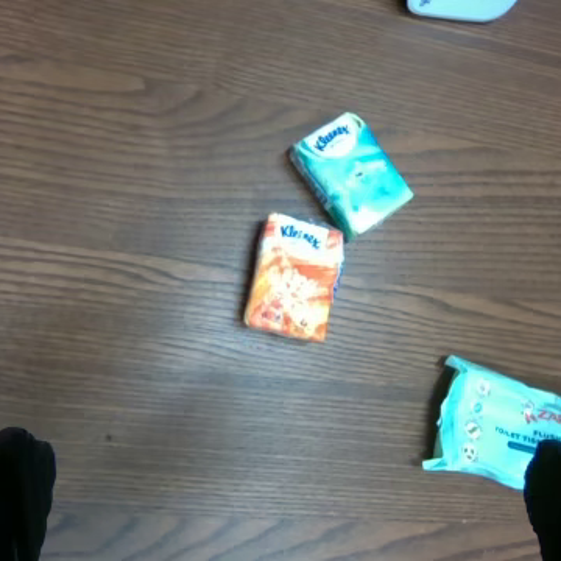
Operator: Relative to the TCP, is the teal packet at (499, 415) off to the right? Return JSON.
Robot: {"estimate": true}
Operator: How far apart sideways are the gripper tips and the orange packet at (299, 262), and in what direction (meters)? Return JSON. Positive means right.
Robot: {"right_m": 0.009}
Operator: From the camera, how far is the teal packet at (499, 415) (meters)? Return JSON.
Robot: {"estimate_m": 0.344}
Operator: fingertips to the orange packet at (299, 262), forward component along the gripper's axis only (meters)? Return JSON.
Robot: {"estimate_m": 0.221}
